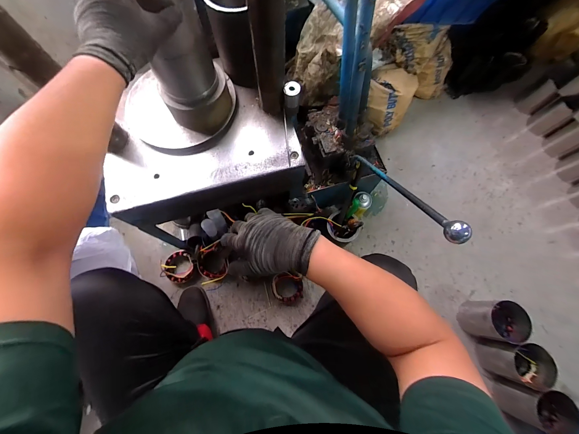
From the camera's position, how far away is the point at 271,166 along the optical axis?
0.590 meters

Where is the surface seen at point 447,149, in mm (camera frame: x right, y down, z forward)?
(730, -313, 1159)

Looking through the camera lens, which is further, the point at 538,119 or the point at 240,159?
the point at 538,119

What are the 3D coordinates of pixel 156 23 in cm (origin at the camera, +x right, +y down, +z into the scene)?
(-18.4, -26.8, 34.6)

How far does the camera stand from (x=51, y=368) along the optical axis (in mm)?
191

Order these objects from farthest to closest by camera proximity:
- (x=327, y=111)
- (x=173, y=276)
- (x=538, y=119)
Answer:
(x=538, y=119), (x=173, y=276), (x=327, y=111)

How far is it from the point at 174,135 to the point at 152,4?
282 millimetres

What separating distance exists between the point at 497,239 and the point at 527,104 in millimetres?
729

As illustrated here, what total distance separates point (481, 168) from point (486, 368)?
784 millimetres

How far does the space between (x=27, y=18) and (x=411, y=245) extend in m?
1.478

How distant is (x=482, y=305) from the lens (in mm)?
852

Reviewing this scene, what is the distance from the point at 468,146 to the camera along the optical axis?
3.746ft

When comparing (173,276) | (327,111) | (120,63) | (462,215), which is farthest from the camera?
(462,215)

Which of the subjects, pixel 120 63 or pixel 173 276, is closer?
pixel 120 63

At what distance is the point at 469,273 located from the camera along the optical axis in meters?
0.919

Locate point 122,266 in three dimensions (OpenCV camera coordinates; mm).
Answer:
(-497, 148, 743)

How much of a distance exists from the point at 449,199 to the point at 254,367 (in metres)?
1.055

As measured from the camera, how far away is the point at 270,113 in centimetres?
63.2

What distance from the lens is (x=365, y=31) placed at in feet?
1.463

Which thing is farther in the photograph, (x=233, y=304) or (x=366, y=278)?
(x=233, y=304)

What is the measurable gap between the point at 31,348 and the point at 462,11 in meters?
1.460

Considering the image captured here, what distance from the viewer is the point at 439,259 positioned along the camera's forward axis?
0.944 meters

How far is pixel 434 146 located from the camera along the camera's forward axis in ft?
3.827
